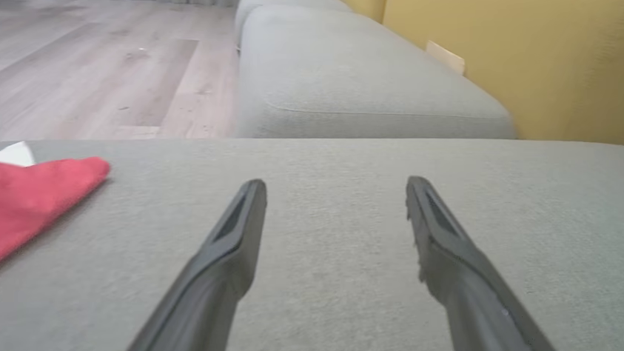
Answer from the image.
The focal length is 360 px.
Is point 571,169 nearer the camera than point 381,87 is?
Yes
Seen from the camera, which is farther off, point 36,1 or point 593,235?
Point 36,1
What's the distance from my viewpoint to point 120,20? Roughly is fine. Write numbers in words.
Two hundred fifty-six centimetres
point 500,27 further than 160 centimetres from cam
No
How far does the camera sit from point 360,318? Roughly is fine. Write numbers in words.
Twenty-three centimetres
